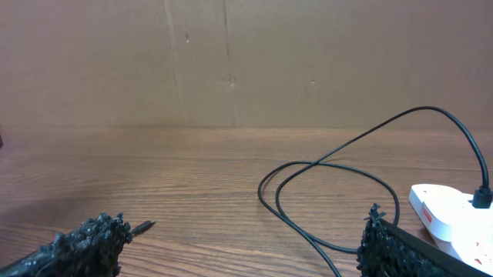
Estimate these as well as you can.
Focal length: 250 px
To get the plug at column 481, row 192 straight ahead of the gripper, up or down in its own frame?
To aim directly at the plug at column 481, row 192, the end effector must shift, in its own frame, down.
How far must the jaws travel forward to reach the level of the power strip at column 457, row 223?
In the gripper's forward direction, the gap from the tips to the power strip at column 457, row 223 measures 125 mm.
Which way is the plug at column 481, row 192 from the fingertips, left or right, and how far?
The left/right gap between the gripper fingers and the plug at column 481, row 192 measures 243 mm to the right.
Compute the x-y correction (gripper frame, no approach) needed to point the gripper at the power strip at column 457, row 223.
In the tool frame, pointing the fingers straight at the power strip at column 457, row 223 calls for a shift of 219 mm to the right and 115 mm down.
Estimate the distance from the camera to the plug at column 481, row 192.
The camera sees the plug at column 481, row 192 at a depth of 255 mm.
